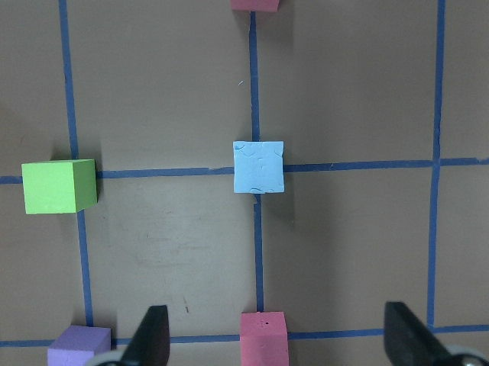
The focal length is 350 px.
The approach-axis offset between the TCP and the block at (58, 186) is 0.250 metres.
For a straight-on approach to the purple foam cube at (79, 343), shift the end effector 0.227 metres left and 0.177 metres down.
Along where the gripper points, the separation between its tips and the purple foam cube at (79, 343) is 0.275 metres.
